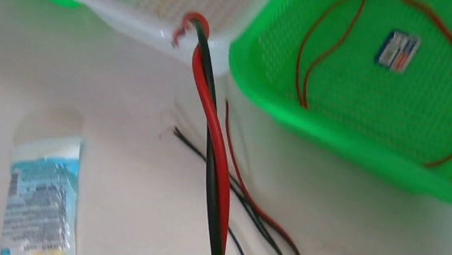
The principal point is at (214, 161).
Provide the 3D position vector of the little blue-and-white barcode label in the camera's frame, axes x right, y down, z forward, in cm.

(21.3, -13.2, 36.1)

